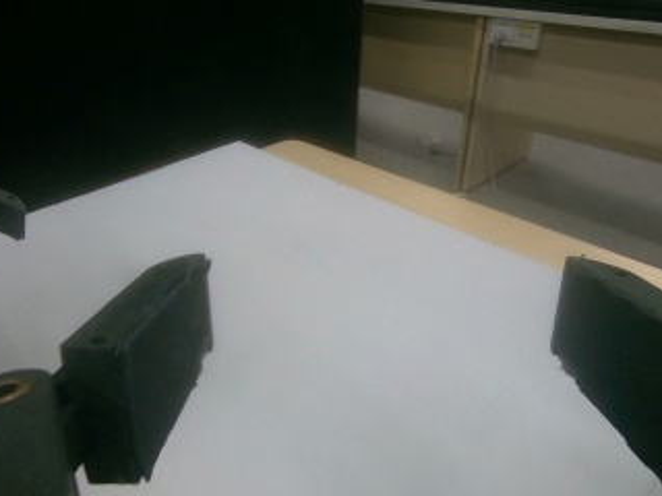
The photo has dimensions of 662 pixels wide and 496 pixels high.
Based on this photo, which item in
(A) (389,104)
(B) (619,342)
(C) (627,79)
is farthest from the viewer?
(A) (389,104)

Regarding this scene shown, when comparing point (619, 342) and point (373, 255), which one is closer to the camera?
point (619, 342)

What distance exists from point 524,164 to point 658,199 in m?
0.549

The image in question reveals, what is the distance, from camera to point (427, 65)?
1.710 m

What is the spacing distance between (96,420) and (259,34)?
153.3 cm

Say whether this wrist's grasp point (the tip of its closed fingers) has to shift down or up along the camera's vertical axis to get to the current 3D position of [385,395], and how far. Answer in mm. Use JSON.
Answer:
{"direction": "down", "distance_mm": 87}

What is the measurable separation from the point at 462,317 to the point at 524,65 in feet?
4.652

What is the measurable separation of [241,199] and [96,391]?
17.54 inches

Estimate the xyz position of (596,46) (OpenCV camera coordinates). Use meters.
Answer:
(0.790, -0.600, 1.310)

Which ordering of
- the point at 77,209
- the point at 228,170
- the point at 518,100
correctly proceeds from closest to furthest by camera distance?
the point at 77,209 < the point at 228,170 < the point at 518,100

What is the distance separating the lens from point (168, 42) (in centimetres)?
116.6

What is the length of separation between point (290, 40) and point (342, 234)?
124.0 centimetres

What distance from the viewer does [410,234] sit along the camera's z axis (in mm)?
436

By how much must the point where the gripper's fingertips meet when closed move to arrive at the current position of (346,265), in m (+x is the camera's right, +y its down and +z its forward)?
(0.002, 0.009, 0.285)

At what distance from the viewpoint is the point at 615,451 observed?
245 mm

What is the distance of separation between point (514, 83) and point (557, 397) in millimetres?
1490

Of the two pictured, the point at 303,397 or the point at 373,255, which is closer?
the point at 303,397

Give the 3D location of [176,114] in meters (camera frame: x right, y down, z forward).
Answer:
(-0.426, -0.369, 1.251)

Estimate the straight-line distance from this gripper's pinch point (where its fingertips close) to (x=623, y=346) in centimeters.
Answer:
5.4

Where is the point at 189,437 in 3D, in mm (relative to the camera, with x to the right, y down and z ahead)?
(-82, 110, 263)

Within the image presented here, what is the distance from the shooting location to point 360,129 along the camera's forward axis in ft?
8.176

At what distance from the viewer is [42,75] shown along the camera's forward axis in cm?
94.6

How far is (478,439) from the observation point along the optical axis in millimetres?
255

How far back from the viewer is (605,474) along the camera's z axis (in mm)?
234

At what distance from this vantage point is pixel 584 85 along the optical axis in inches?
54.40

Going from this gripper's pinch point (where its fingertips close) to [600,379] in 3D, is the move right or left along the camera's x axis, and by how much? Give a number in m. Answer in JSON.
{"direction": "right", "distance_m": 0.039}

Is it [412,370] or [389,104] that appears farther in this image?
[389,104]
